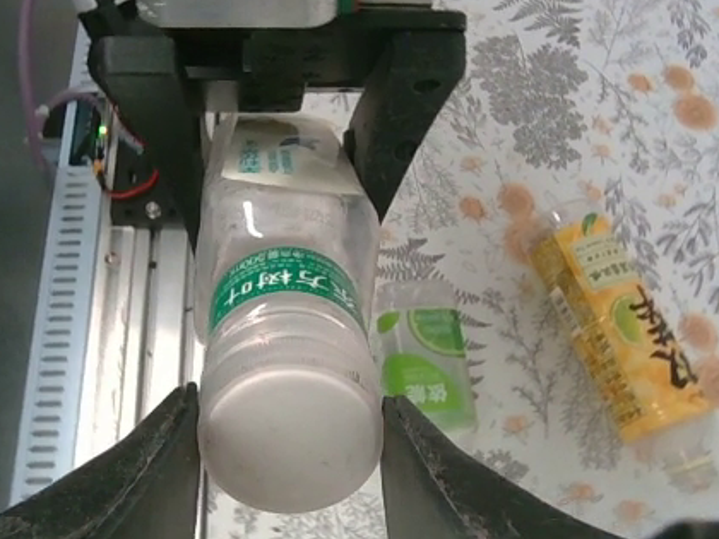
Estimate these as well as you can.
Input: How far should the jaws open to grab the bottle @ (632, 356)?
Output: My estimate is 0.059 m.
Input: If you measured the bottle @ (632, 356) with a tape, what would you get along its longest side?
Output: Approximately 0.215 m.
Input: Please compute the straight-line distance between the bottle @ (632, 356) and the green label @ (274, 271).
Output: It comes to 0.362 m.
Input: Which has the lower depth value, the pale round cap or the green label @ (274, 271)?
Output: The pale round cap is closest.
